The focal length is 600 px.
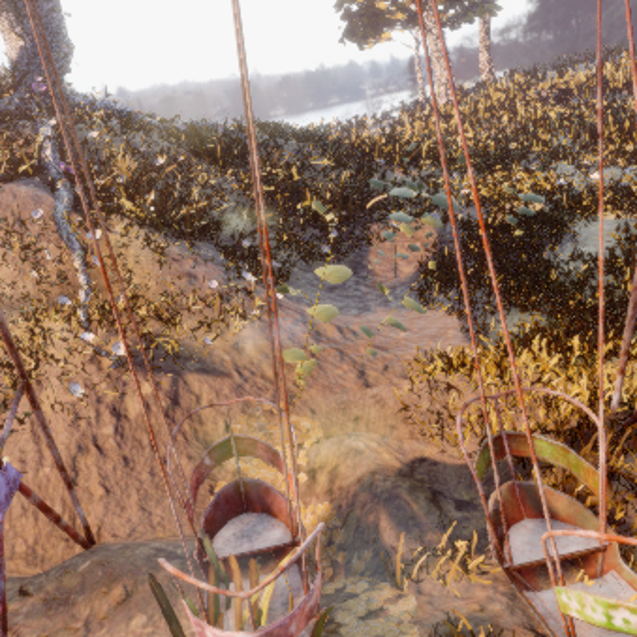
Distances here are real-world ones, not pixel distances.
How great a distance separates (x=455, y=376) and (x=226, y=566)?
4182 millimetres

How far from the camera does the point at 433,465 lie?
741 cm

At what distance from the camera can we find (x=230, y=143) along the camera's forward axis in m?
16.8

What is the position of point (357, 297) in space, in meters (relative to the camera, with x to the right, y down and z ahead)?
(0.81, -0.50, 13.38)

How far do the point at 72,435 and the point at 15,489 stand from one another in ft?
12.4

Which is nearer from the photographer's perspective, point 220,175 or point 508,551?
point 508,551

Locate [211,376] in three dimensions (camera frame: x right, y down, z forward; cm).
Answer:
(-169, 87, 927)

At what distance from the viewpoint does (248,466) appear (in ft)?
27.5

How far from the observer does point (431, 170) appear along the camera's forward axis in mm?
20239

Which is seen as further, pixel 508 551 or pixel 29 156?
pixel 29 156

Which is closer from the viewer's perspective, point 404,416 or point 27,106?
point 404,416

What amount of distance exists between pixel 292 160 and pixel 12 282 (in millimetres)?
8774

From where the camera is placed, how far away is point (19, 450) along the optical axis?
8193 mm

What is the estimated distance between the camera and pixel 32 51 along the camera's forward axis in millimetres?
16315

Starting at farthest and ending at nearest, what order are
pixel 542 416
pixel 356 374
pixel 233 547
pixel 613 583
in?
1. pixel 356 374
2. pixel 542 416
3. pixel 233 547
4. pixel 613 583

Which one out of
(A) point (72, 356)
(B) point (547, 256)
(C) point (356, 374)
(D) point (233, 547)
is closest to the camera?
(D) point (233, 547)

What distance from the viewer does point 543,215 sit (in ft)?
48.9

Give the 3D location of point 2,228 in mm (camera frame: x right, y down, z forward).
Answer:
(-6190, -1773, 11088)

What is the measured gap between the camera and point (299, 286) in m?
12.9

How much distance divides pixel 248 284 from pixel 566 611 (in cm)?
804

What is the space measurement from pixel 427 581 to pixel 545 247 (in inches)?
382

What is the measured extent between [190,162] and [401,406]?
1016cm

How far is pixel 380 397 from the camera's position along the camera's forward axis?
348 inches
